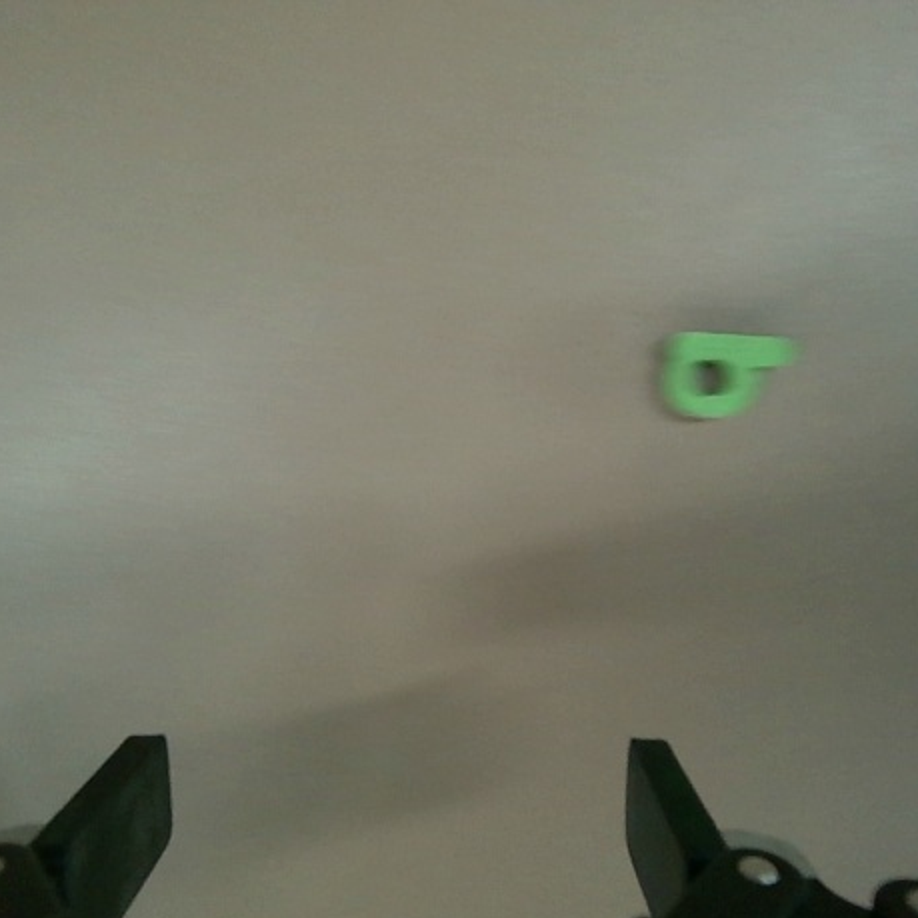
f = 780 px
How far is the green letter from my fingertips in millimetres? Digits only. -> 143
